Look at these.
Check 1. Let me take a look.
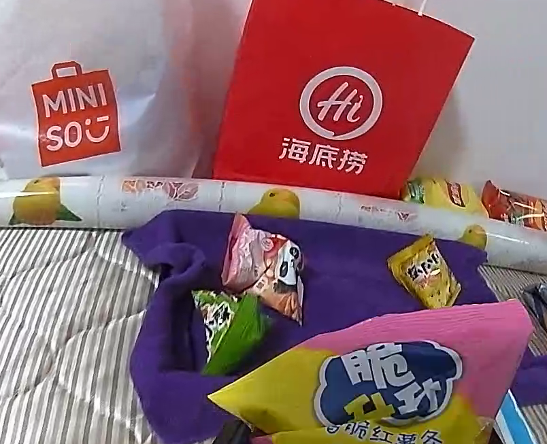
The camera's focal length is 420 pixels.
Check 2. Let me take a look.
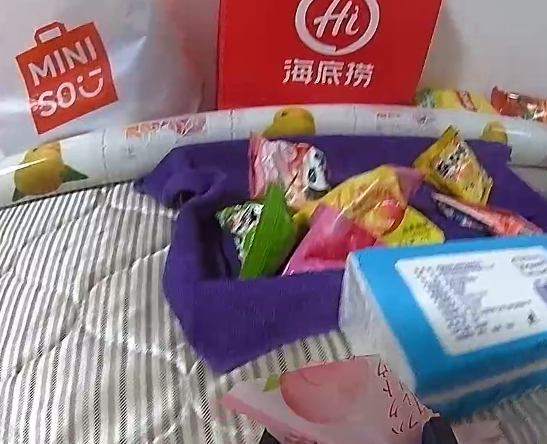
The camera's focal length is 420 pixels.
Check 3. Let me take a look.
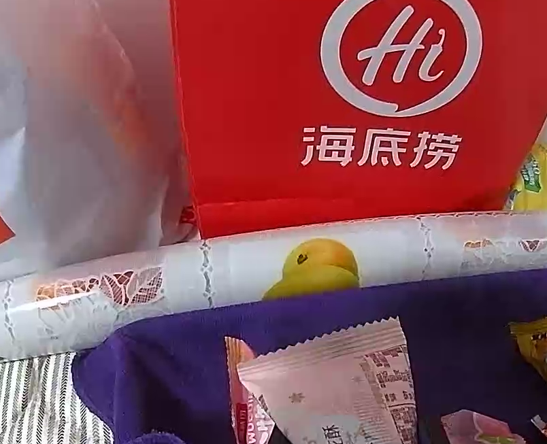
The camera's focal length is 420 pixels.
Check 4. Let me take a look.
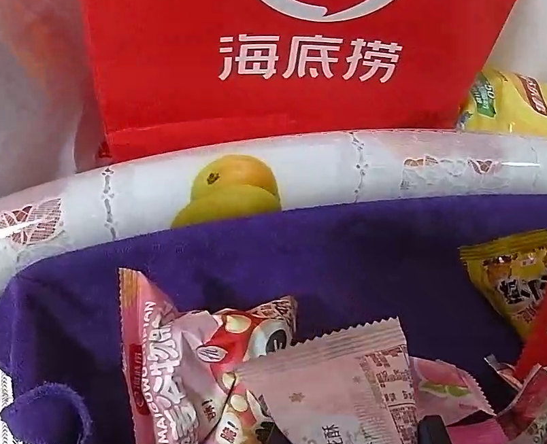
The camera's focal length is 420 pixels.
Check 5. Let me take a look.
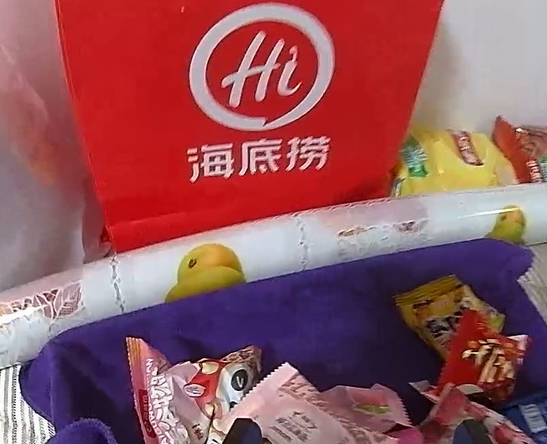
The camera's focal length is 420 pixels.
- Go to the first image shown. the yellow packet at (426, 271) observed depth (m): 0.388
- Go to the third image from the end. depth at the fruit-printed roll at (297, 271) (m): 0.218
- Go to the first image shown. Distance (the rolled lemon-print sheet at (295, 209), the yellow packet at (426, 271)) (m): 0.145
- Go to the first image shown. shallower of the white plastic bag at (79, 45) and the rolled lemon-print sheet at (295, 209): white plastic bag
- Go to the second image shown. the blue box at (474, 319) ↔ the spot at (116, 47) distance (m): 0.367
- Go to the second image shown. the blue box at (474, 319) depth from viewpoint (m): 0.182
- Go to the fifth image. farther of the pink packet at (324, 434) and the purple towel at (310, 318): purple towel
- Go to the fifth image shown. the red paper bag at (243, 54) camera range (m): 0.226
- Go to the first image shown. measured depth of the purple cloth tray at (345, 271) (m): 0.426
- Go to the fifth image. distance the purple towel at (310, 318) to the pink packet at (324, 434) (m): 0.116
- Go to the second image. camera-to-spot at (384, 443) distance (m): 0.081
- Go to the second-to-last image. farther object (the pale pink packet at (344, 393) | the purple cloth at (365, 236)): purple cloth
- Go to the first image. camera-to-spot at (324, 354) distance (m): 0.101
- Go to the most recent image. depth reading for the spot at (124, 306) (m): 0.247
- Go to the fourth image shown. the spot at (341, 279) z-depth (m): 0.216
